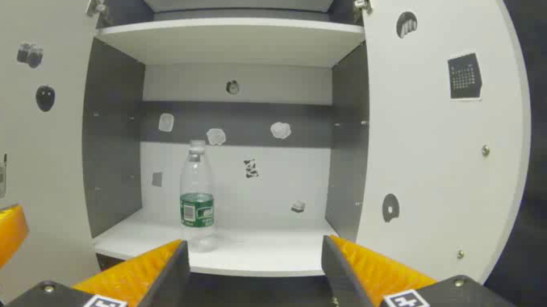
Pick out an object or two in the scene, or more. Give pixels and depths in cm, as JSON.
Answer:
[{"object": "shelf", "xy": [266, 254], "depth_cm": 45.6}, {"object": "bottle", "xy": [197, 193], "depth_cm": 45.6}]

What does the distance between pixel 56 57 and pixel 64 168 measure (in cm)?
19.0

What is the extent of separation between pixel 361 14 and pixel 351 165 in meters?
0.33

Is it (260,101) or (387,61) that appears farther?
(260,101)

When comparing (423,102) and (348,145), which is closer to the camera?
(423,102)

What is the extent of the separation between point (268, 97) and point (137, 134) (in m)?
0.35

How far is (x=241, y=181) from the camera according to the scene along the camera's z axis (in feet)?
2.12

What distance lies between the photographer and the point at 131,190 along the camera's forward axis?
565 mm

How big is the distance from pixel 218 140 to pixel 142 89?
261mm

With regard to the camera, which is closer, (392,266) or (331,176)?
(392,266)

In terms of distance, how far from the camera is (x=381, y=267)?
4.18 inches

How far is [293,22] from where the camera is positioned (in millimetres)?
380

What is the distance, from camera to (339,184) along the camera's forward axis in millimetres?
586

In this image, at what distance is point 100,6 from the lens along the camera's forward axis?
30.4 cm

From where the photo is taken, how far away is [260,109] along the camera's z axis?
0.64 metres

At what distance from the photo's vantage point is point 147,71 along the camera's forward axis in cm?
60.2

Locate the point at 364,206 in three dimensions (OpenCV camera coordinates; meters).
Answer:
(0.147, 0.098, 0.391)

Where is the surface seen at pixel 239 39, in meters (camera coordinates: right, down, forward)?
(-0.063, -0.249, 0.452)
